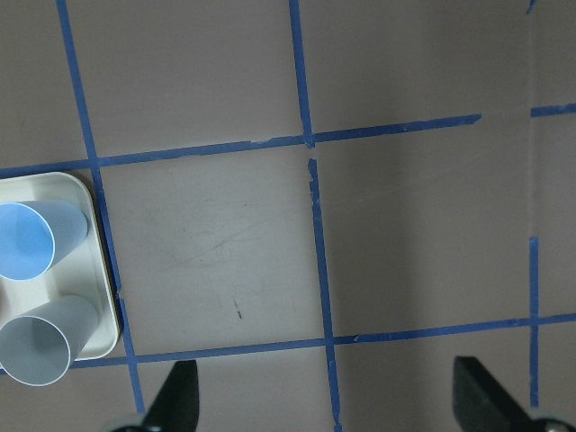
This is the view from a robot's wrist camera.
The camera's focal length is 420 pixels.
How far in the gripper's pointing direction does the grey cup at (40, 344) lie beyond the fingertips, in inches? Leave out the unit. 11.4
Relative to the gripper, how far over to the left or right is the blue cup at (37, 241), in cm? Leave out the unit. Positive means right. -29.2
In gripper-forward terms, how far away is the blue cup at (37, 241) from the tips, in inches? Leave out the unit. 11.6
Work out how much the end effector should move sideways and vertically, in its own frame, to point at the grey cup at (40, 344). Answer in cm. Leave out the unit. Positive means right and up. (-29.3, -11.7)
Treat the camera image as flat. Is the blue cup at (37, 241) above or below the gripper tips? above
